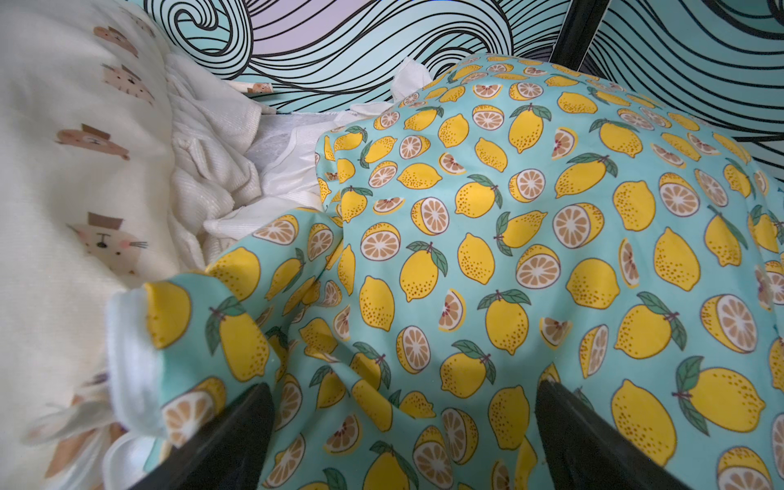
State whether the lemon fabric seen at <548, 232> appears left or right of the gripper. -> right
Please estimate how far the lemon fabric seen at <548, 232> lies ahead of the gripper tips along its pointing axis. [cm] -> 6.9
